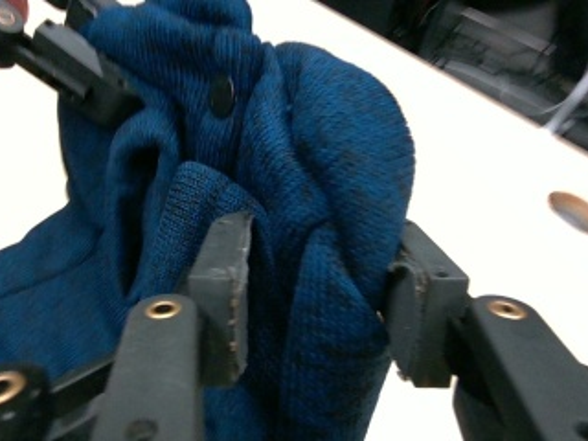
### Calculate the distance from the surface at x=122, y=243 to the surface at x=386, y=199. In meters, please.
Estimated: 0.123 m.

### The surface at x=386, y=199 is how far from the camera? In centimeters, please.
Depth: 8.7 cm.

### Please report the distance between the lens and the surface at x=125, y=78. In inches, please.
Around 5.5 in.

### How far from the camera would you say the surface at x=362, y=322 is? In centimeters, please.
Close to 8.7 cm.

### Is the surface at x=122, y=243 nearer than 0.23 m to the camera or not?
yes

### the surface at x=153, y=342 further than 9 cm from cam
no

